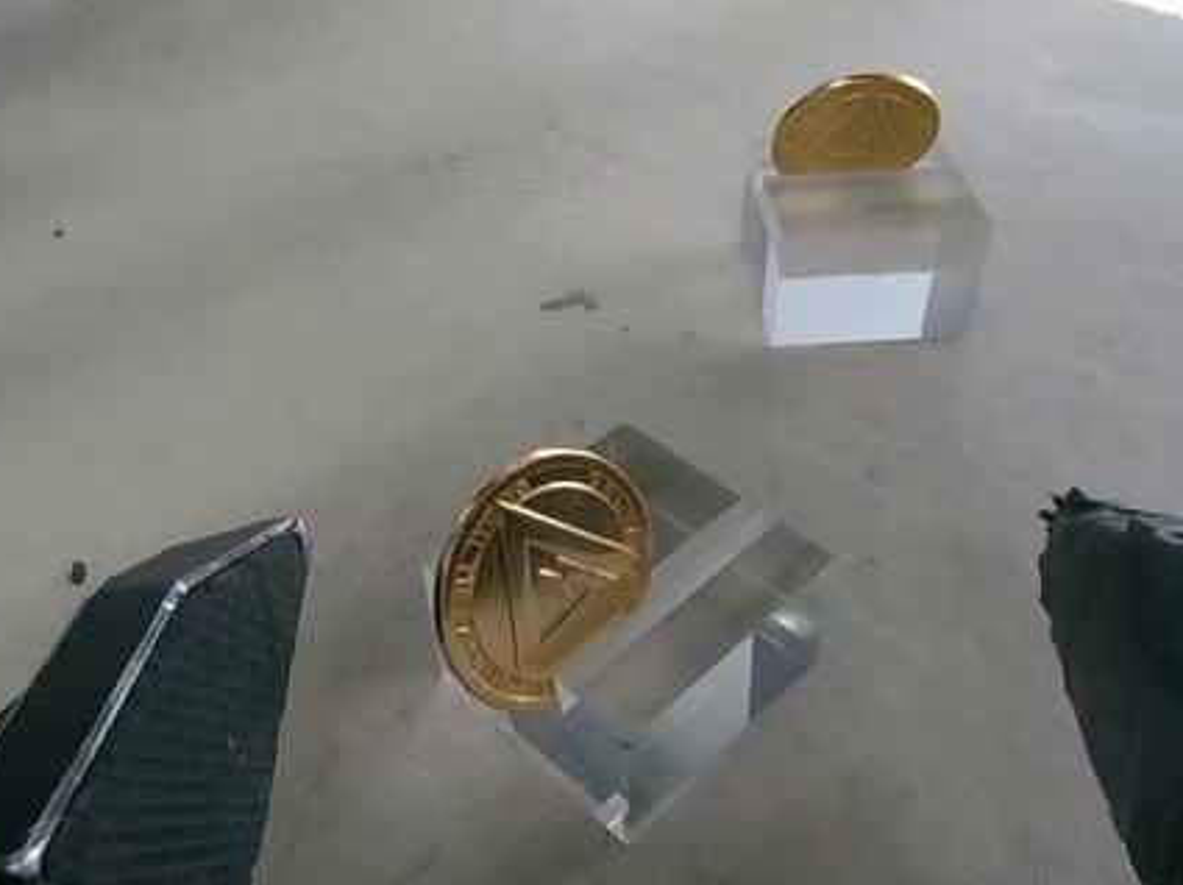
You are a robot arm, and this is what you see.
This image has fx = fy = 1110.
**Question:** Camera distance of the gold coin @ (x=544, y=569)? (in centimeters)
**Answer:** 11.0 cm

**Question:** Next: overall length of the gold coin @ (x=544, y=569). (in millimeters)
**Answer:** 26 mm

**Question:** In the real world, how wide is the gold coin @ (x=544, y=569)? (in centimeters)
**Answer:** 1.8 cm

